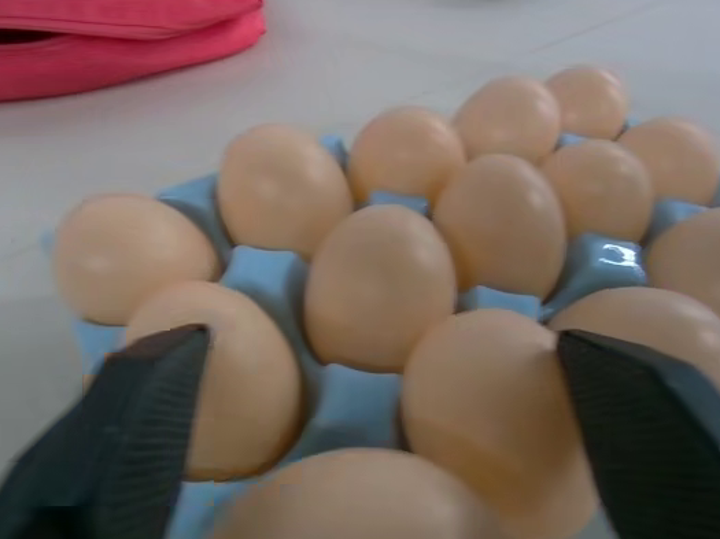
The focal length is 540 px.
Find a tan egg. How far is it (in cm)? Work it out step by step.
Location: (484, 403)
Endpoints: (416, 452), (571, 412)
Size in the image = √((571 - 416)² + (452 - 412)²) = 160 px
Physical size ≈ 3.0 cm
Distance from the camera = focal length · physical size / size in the image = 540 · 3.0 / 160 = 10.1 cm
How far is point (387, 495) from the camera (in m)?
0.080
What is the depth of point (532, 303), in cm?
13.6
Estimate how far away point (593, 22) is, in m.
0.372
